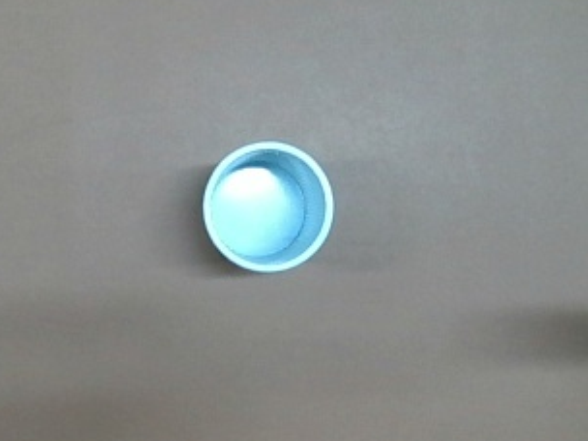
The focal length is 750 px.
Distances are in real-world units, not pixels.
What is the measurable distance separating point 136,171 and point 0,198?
0.113 metres

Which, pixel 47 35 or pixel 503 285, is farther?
pixel 503 285

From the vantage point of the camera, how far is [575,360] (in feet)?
2.149

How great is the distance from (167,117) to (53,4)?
127mm

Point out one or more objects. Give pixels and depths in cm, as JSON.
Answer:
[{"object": "blue cup", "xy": [267, 205], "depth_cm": 61.1}]

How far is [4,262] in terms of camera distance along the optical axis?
1.945 ft

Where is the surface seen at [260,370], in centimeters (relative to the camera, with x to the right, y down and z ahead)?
(-2.9, 12.6, 62.2)

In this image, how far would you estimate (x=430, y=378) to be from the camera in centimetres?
64.0

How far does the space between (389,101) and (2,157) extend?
1.040ft

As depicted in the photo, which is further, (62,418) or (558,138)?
(558,138)

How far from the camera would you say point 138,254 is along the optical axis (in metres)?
0.607

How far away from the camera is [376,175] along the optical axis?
63.0cm

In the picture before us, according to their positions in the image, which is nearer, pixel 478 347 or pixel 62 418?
pixel 62 418

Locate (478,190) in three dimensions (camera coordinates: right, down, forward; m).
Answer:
(0.148, -0.023, 0.641)

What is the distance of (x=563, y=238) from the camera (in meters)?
0.651

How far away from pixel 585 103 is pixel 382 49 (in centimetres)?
17.1

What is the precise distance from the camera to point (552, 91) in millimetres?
646

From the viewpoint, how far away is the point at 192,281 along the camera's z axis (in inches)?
24.14
